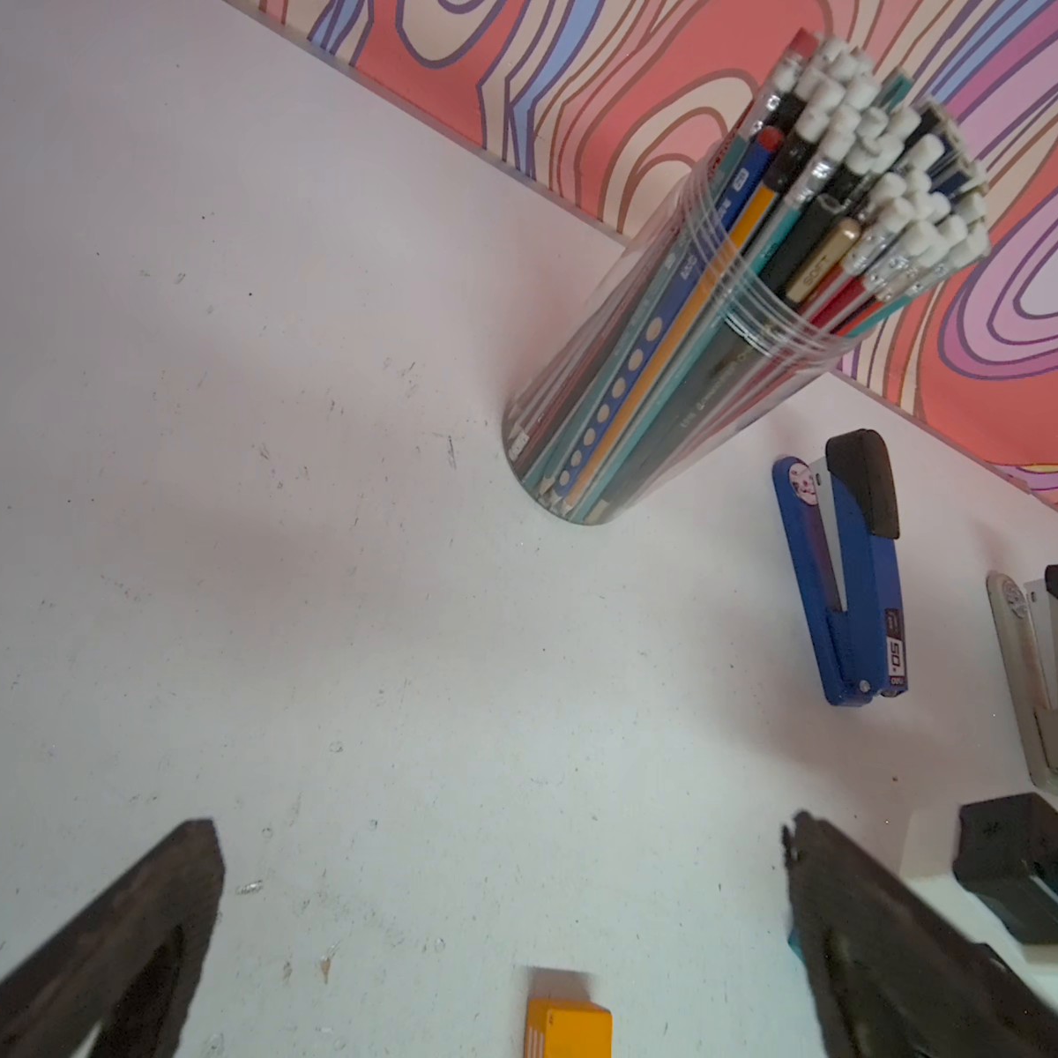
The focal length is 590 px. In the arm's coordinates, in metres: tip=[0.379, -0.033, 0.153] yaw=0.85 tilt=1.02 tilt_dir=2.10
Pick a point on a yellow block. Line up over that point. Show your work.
Yellow block: at (569, 1023)
Spot straight below the gripper: (318, 851)
Offset right in the picture ~ 0.090 m
Offset up in the picture ~ -0.050 m
Picture right, in the arm's axes = (cos(yaw), sin(yaw)) = (cos(0.85), sin(0.85)) = (0.660, 0.751)
Picture up, in the arm's axes = (-sin(yaw), cos(yaw)) = (-0.751, 0.660)
Move = offset right * picture right + offset up * picture up = 0.090 * (0.660, 0.751) + (-0.050) * (-0.751, 0.660) = (0.097, 0.035) m
New position = tip + move = (0.379, -0.033) + (0.097, 0.035) = (0.476, 0.002) m
Length of the move = sqrt(0.097**2 + 0.035**2) = 0.103 m
Lined up before moving (within 0.02 m)? 0.103 >= 0.02, so no
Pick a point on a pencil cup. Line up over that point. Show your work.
Pencil cup: at (692, 350)
Spot straight below the gripper: (318, 851)
Offset right in the picture ~ 0.085 m
Offset up in the picture ~ 0.146 m
Picture right, in the arm's axes = (cos(yaw), sin(yaw)) = (cos(0.85), sin(0.85)) = (0.660, 0.751)
Picture up, in the arm's axes = (-sin(yaw), cos(yaw)) = (-0.751, 0.660)
Move = offset right * picture right + offset up * picture up = 0.085 * (0.660, 0.751) + 0.146 * (-0.751, 0.660) = (-0.054, 0.160) m
New position = tip + move = (0.379, -0.033) + (-0.054, 0.160) = (0.325, 0.127) m
Length of the move = sqrt((-0.054)**2 + 0.160**2) = 0.169 m
Lined up before moving (within 0.02 m)? 0.169 >= 0.02, so no
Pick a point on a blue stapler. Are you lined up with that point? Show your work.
Blue stapler: at (839, 494)
Spot straight below the gripper: (318, 851)
Offset right in the picture ~ 0.274 m
Offset up in the picture ~ 0.176 m
Picture right, in the arm's axes = (cos(yaw), sin(yaw)) = (cos(0.85), sin(0.85)) = (0.660, 0.751)
Picture up, in the arm's axes = (-sin(yaw), cos(yaw)) = (-0.751, 0.660)
Move = offset right * picture right + offset up * picture up = 0.274 * (0.660, 0.751) + 0.176 * (-0.751, 0.660) = (0.049, 0.322) m
New position = tip + move = (0.379, -0.033) + (0.049, 0.322) = (0.428, 0.289) m
Length of the move = sqrt(0.049**2 + 0.322**2) = 0.326 m
Lined up (within 0.02 m)? 0.326 >= 0.02, so no
